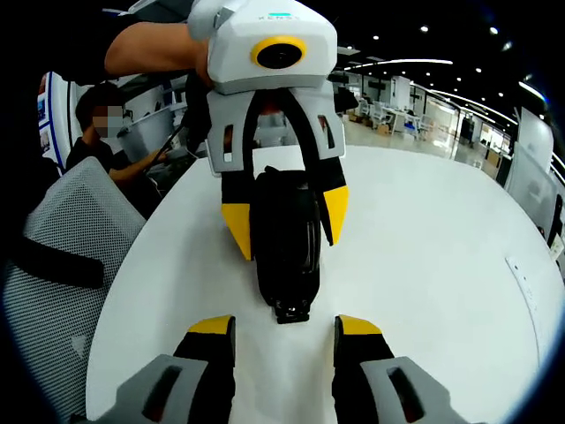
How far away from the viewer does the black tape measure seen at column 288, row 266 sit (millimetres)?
121
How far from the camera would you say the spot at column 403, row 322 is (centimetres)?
12.3
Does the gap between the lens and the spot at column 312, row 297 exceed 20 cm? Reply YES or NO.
NO.
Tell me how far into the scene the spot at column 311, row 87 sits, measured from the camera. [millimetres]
110
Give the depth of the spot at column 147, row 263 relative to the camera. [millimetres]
186
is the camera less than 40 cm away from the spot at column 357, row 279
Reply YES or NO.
YES.
